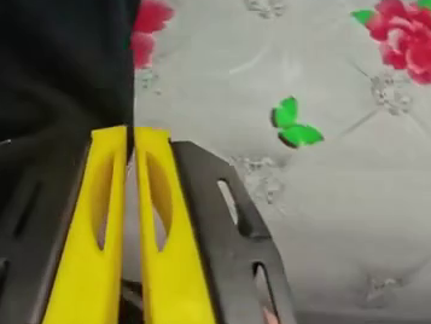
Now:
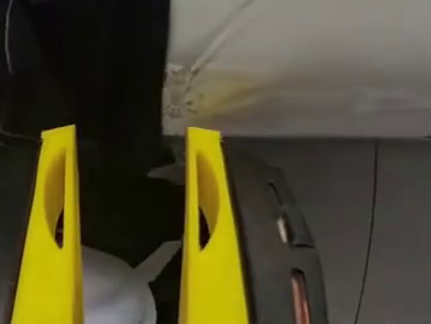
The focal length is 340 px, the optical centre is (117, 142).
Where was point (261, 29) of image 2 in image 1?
hidden
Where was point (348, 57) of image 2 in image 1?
hidden
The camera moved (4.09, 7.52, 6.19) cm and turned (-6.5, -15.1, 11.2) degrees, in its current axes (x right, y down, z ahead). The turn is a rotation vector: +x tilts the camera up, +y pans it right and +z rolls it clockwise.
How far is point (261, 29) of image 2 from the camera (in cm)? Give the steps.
Match in image 1: hidden, so can't triangulate
Estimated depth ≈ 13.7 cm
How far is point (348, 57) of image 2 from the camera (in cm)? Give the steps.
Match in image 1: hidden, so can't triangulate
Estimated depth ≈ 12.1 cm
